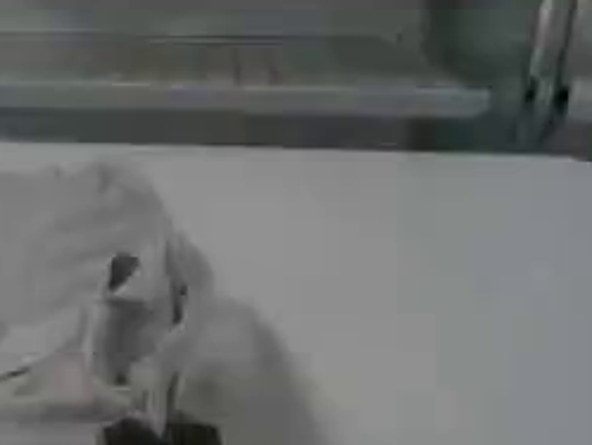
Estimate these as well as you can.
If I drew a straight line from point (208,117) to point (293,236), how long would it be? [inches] Looks like 41.5 inches.
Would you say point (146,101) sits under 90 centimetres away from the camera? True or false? false
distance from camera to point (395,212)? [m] Maybe 0.572 metres.
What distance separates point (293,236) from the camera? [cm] Point (293,236) sits about 51.5 centimetres away.
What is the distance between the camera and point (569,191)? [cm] It's about 64.5 centimetres away.
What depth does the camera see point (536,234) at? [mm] It's about 553 millimetres away.
